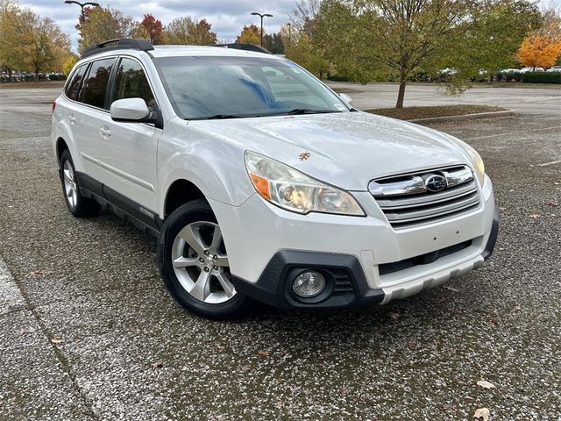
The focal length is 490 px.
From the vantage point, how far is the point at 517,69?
5056 centimetres

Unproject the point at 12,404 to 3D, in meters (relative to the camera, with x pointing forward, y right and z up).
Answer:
(2.40, -1.31, -0.95)

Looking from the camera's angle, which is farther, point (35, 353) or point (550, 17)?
point (550, 17)

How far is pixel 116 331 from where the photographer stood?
119 inches

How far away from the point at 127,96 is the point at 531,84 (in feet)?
150

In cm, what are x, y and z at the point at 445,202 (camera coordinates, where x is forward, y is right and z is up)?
(280, 94, 5)

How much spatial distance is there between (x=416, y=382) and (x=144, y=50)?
3.19m

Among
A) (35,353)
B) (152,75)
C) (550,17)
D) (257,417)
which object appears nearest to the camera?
(257,417)

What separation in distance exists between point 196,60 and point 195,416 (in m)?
2.71

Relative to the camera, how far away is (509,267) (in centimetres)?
392

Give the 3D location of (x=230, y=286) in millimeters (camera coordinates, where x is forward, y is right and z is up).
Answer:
(2986, -306, -460)

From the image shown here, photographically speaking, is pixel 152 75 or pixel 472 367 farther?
pixel 152 75

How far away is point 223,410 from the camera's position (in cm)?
236

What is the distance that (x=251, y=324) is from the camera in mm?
3100

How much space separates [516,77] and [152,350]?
50.1 meters

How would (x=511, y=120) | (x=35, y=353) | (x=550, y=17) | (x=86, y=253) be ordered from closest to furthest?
1. (x=35, y=353)
2. (x=86, y=253)
3. (x=511, y=120)
4. (x=550, y=17)

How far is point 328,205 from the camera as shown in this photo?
252 centimetres

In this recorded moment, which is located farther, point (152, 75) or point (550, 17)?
point (550, 17)

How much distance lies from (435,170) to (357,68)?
41.2 feet

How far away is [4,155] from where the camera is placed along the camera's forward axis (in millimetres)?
9719

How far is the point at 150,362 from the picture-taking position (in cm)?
272

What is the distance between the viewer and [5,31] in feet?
173

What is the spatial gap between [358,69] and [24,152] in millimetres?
9352
